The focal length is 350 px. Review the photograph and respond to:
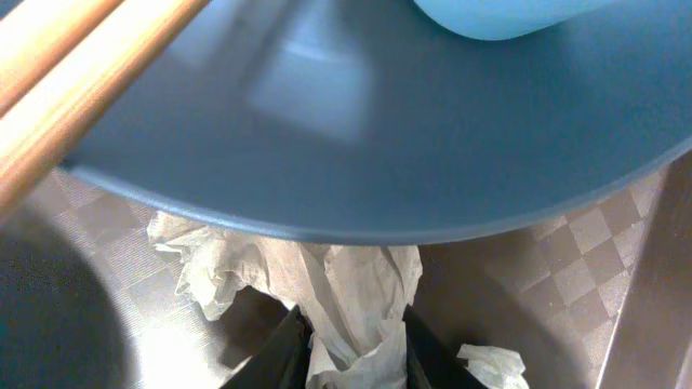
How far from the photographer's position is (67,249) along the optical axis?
0.09 metres

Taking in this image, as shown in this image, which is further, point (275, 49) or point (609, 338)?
point (609, 338)

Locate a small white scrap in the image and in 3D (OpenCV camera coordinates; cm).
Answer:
[489, 363], at (4.4, 5.3, 10.9)

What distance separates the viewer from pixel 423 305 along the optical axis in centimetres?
10.7

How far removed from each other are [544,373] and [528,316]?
0.83 inches

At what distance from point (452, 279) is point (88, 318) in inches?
4.07

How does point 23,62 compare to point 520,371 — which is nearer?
point 23,62

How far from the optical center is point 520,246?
0.11m

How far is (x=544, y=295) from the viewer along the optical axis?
113mm

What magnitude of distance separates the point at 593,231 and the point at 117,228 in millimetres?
144

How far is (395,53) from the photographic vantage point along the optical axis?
9.7 cm

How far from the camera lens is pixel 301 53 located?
94 millimetres

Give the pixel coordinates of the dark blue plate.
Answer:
(434, 141)

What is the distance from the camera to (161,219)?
0.09m

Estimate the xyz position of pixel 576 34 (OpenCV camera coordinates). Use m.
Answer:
(0.055, -0.039, 0.084)

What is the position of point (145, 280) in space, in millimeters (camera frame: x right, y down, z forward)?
(-55, 23, 95)

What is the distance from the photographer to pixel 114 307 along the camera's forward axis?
0.309 feet

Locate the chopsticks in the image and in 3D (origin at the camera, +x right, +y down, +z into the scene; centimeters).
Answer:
(75,75), at (-3.3, -1.4, 4.1)

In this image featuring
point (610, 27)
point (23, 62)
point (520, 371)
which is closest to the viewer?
point (23, 62)

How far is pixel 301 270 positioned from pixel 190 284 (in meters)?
0.04
